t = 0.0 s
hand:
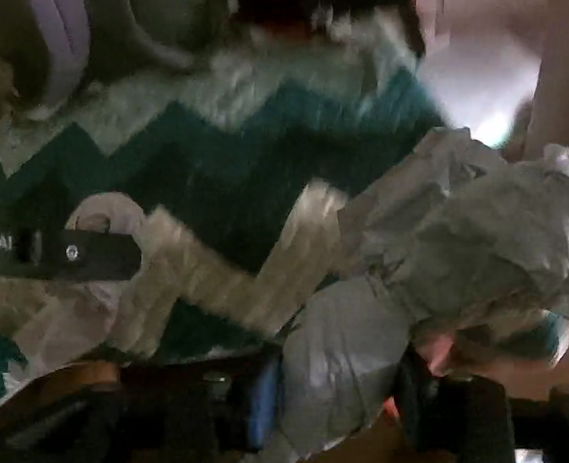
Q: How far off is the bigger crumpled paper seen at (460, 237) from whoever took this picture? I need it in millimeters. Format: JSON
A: {"estimate_mm": 110}
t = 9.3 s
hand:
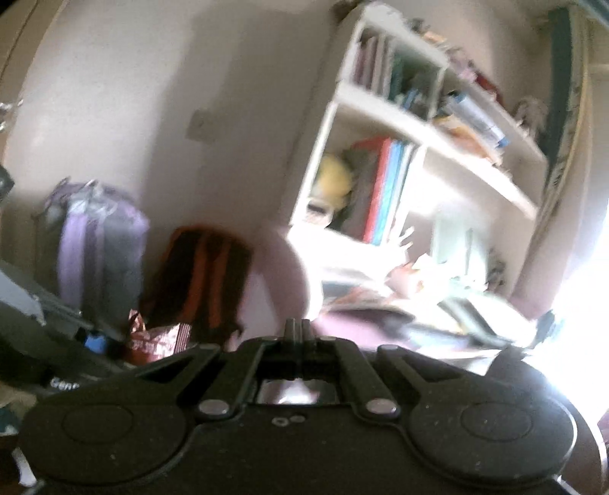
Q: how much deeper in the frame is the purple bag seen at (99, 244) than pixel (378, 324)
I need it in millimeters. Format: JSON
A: {"estimate_mm": 88}
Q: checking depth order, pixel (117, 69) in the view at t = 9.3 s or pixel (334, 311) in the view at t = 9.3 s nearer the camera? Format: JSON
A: {"estimate": "pixel (334, 311) in the view at t = 9.3 s"}
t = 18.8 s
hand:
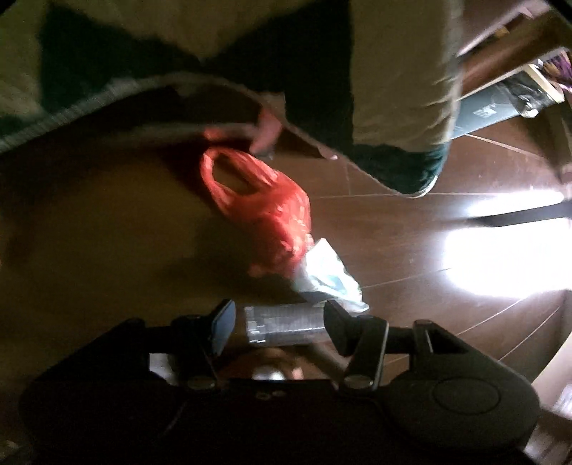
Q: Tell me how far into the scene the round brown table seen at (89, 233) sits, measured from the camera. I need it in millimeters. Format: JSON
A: {"estimate_mm": 320}
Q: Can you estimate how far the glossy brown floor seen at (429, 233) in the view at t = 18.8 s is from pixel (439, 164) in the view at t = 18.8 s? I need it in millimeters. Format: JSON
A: {"estimate_mm": 274}
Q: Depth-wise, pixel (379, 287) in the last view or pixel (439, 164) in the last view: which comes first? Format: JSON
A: {"estimate": "pixel (439, 164) in the last view"}
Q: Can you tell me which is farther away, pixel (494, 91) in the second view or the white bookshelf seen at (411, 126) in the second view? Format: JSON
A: {"estimate": "pixel (494, 91) in the second view"}
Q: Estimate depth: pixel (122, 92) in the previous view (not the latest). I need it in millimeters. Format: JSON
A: {"estimate_mm": 630}
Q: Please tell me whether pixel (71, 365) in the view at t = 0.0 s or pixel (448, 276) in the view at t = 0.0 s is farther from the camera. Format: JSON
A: {"estimate": "pixel (71, 365) in the view at t = 0.0 s"}
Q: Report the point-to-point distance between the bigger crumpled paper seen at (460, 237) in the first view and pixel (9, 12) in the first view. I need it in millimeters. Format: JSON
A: {"estimate_mm": 637}
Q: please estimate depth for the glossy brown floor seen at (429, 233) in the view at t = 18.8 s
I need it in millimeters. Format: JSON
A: {"estimate_mm": 435}
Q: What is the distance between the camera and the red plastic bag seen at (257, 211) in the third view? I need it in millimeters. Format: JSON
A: {"estimate_mm": 353}
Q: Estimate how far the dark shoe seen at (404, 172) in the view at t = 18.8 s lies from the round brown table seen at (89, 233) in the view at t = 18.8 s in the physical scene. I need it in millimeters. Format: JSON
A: {"estimate_mm": 413}
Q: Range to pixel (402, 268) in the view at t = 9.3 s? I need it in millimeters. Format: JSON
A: {"estimate_mm": 637}
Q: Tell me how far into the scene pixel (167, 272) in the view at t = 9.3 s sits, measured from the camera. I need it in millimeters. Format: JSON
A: {"estimate_mm": 756}
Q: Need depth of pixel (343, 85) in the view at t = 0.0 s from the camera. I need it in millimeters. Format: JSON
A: {"estimate_mm": 583}
